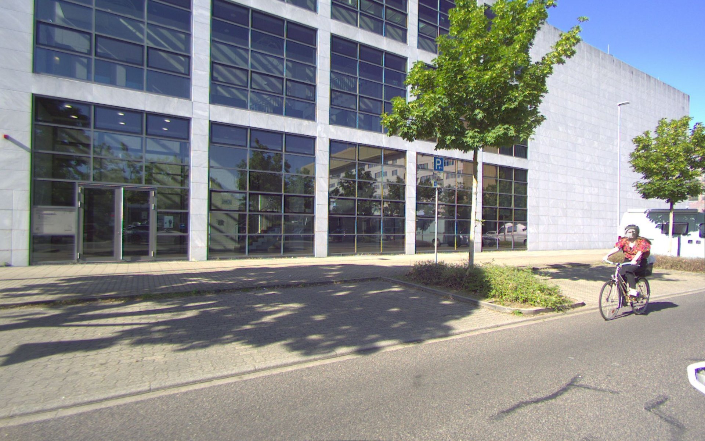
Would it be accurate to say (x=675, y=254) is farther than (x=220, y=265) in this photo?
Yes

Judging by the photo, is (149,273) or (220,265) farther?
(220,265)

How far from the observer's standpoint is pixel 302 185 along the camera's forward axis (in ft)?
154

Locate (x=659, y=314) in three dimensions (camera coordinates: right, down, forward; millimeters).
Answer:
(5614, 1626, 6674)

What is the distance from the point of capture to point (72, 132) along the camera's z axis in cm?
1811

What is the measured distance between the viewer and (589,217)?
28877 millimetres

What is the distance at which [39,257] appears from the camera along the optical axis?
1289cm

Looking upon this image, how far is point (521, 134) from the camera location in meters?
8.00

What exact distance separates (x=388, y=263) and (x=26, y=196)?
11.8m

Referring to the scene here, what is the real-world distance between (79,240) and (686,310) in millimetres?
16473

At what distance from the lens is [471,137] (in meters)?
8.21

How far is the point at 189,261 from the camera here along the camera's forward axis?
12510 millimetres

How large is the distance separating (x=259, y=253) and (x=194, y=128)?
5332 mm

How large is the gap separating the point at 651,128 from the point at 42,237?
75.2ft

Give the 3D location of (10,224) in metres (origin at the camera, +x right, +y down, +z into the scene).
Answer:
(-10.65, 0.04, 11.15)

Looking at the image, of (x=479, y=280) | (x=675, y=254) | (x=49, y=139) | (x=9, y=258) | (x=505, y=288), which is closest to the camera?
(x=505, y=288)

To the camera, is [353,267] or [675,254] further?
[675,254]

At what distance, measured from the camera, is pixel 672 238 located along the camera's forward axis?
1643cm

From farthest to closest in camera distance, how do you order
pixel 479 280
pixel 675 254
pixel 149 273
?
1. pixel 675 254
2. pixel 149 273
3. pixel 479 280

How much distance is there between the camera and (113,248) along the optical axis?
12.6 metres

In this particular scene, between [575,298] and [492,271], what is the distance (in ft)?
5.53

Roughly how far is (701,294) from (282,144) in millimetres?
14372

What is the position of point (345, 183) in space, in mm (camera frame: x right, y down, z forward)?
(-1400, -5376, 51568)
